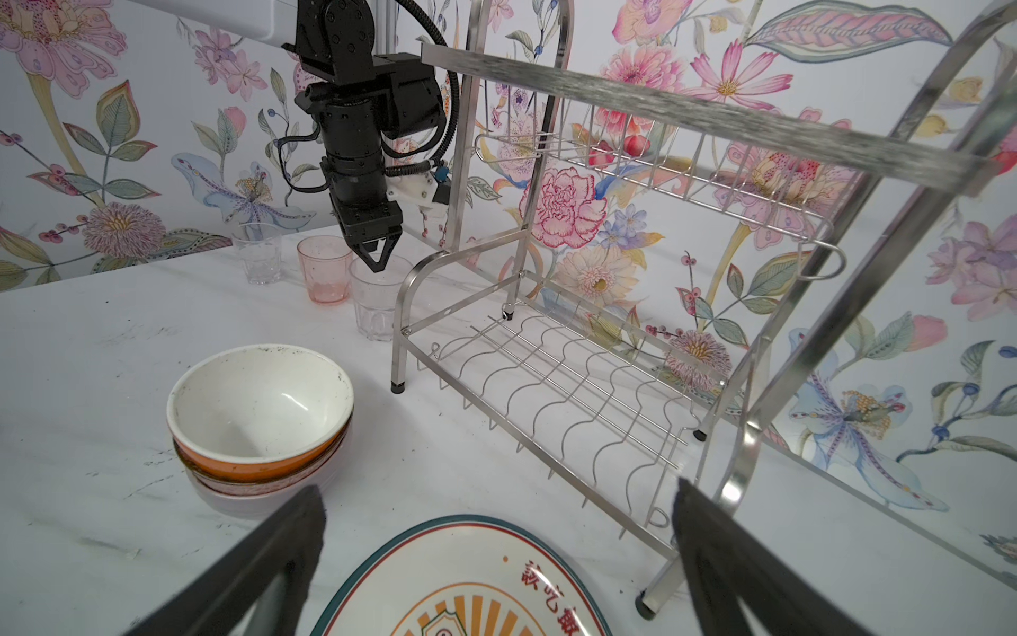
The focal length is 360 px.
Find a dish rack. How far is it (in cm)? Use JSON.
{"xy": [570, 378], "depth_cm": 50.2}
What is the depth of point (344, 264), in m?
0.508
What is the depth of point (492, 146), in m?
0.661
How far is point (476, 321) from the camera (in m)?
0.572
